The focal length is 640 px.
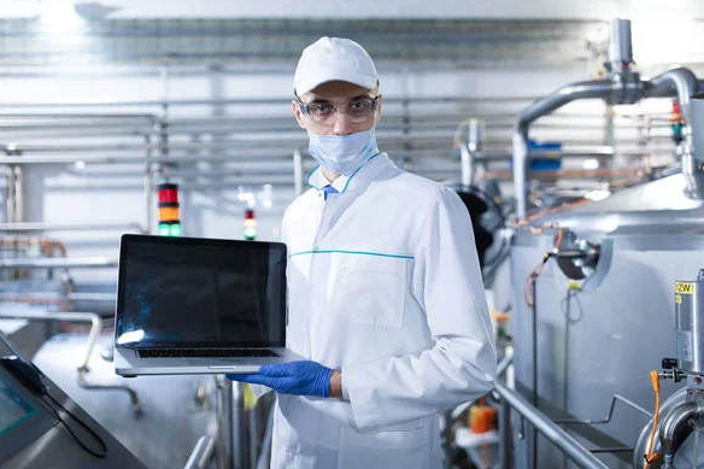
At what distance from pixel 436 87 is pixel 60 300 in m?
2.69

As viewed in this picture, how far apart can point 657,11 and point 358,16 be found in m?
1.85

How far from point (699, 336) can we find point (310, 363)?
0.61 m

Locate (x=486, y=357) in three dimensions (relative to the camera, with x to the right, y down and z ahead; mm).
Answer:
(197, 180, 942)

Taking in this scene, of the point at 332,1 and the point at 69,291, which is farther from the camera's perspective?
the point at 332,1

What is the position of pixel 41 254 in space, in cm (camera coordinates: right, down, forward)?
(-168, 11, 349)

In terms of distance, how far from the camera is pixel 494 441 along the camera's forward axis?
306 centimetres

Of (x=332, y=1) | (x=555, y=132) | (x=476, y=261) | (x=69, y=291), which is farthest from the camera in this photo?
(x=555, y=132)

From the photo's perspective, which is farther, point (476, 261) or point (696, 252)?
point (696, 252)

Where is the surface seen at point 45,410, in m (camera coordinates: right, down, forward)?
(-0.48, 0.27, 1.00)

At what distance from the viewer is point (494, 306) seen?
3.90 m

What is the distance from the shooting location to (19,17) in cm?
149

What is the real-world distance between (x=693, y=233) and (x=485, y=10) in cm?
303

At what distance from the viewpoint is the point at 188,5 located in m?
3.42

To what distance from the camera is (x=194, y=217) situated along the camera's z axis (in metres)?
4.21

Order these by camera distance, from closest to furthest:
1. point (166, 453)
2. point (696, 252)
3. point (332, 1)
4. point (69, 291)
point (696, 252) → point (166, 453) → point (69, 291) → point (332, 1)

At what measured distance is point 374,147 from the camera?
1.12 meters

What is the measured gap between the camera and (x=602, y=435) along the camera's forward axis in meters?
1.59

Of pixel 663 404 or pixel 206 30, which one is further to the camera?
pixel 206 30

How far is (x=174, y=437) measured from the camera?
2001mm

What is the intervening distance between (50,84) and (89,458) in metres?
1.46

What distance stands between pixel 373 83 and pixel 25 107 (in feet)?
3.87

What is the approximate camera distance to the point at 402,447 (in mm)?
1052
